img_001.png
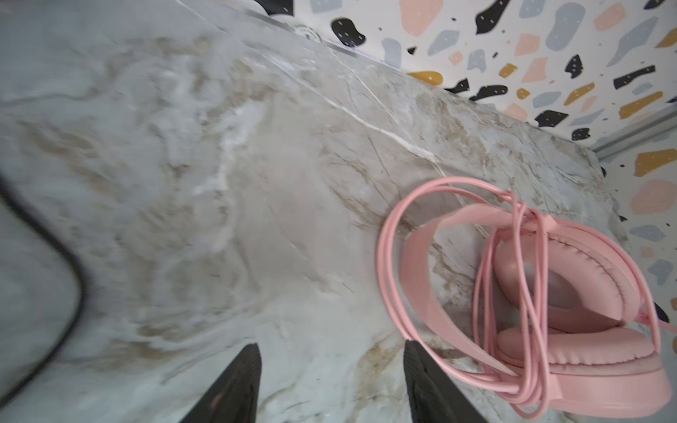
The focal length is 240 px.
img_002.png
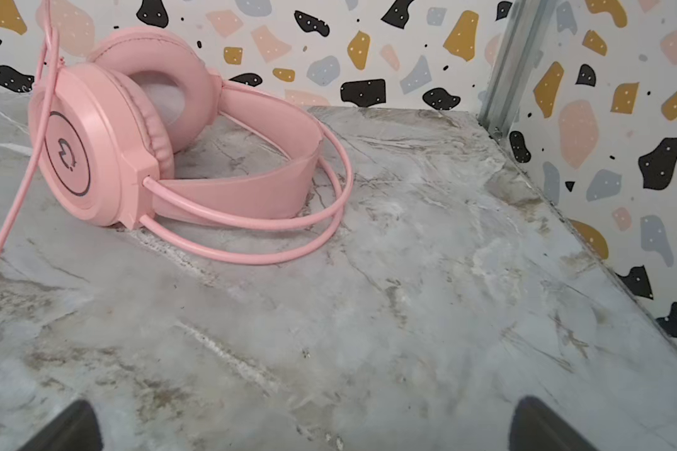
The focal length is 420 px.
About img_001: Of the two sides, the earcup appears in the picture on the right.
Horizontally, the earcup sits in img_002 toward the left.
